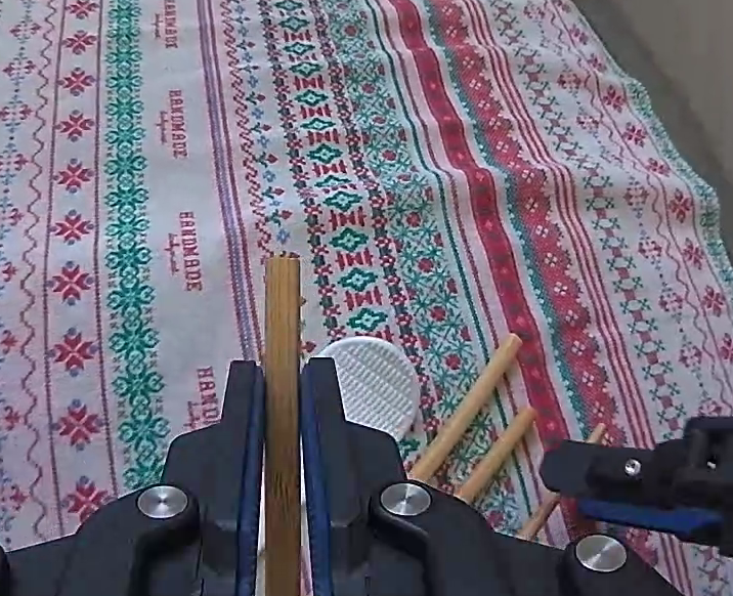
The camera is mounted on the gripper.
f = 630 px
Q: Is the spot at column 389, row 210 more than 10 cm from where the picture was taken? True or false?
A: True
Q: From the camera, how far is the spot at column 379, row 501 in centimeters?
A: 8.3 cm
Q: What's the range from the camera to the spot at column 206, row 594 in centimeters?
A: 6.8 cm
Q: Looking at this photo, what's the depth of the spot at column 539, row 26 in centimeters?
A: 37.1 cm
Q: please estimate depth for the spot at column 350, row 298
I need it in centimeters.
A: 26.1 cm
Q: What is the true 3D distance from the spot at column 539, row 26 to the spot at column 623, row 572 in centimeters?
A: 37.4 cm
